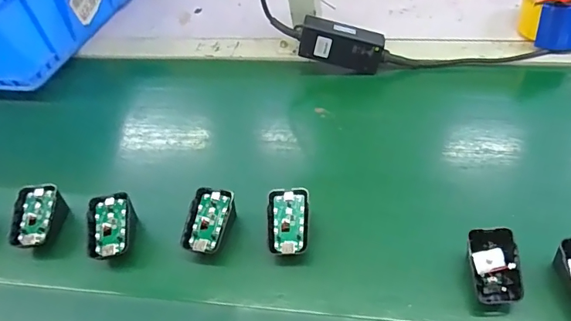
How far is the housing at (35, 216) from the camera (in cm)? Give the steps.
Endpoints: (38, 185), (38, 247)
Physical size: about 6.9 cm
Size in pixels = 247 - 185 = 62 px
Focal length: about 440 px
Distance = focal length * physical size / size in pixels = 440 * 6.9 / 62 = 49.0 cm
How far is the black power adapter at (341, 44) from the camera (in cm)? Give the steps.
Endpoints: (300, 34), (383, 57)
Physical size: about 12.0 cm
Size in pixels = sqrt((383 - 300)^2 + (57 - 34)^2) = 86 px
Distance = focal length * physical size / size in pixels = 440 * 12.0 / 86 = 61.4 cm
